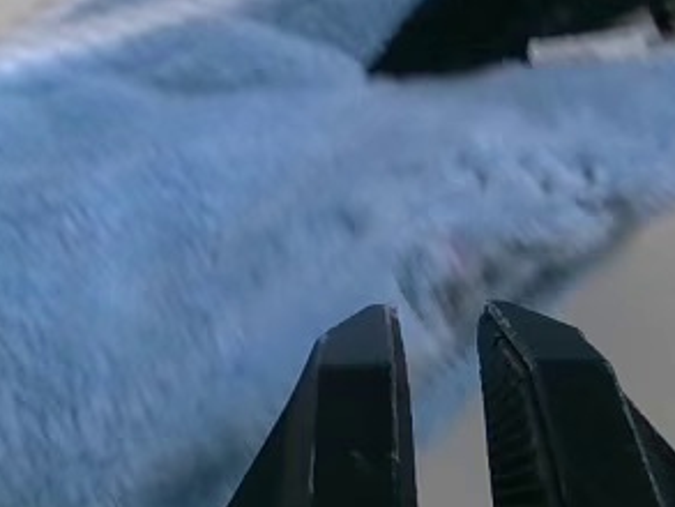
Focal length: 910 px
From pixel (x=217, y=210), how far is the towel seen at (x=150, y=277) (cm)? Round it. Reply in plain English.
Pixel (x=217, y=210) and the towel seen at (x=150, y=277) are 2 centimetres apart.
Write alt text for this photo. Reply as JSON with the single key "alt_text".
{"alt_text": "Close-up, slightly blurry view of two black gripper fingers in front of a fuzzy blue cloth on a pale surface."}
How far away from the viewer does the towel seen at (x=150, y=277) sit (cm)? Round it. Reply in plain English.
From the lens, the towel seen at (x=150, y=277) is about 14 centimetres away.
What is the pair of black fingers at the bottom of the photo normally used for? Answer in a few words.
Gripping and picking things up
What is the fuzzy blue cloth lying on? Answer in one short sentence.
The fuzzy blue cloth is lying on a pale, plain surface.
